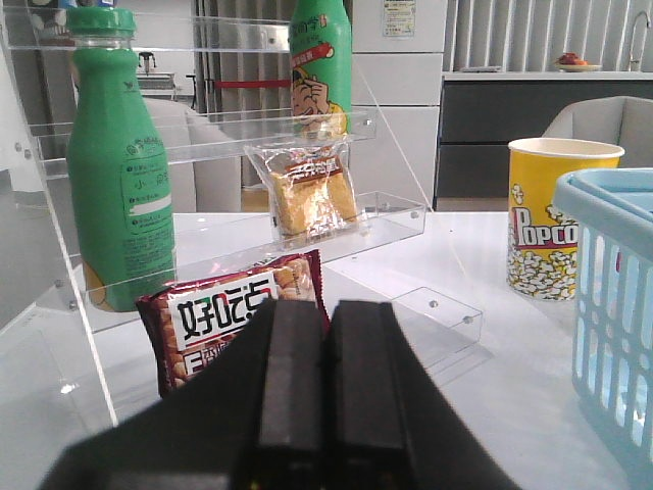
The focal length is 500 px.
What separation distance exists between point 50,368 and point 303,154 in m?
0.308

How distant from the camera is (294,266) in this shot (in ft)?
1.266

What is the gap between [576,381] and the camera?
1.364 ft

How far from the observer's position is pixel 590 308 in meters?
0.378

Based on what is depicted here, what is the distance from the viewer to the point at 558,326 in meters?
0.542

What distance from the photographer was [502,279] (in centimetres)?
65.8

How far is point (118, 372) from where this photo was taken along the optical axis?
46.4 centimetres

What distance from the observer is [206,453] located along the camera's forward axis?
0.064 metres

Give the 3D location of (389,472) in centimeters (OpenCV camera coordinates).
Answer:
(0.8, 3.4, 6.9)

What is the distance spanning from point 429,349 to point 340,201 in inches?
6.77

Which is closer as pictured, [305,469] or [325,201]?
[305,469]

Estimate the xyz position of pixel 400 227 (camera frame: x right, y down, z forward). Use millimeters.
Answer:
(76, 5, 518)

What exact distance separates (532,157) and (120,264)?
432mm

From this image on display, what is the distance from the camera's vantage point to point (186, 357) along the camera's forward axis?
33.0 cm

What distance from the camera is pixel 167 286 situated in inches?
14.09

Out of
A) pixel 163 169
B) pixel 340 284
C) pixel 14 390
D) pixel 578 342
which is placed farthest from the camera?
pixel 340 284

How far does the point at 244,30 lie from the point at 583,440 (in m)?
0.489

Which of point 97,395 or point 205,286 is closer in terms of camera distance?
point 205,286

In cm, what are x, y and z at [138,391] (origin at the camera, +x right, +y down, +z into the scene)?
(-16.4, 14.7, 43.7)

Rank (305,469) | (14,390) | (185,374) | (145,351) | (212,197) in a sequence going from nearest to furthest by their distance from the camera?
(305,469) → (185,374) → (14,390) → (145,351) → (212,197)

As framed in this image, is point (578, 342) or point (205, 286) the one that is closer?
point (205, 286)

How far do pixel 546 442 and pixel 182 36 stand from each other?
1.550ft

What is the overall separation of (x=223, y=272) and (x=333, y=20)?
0.908 ft
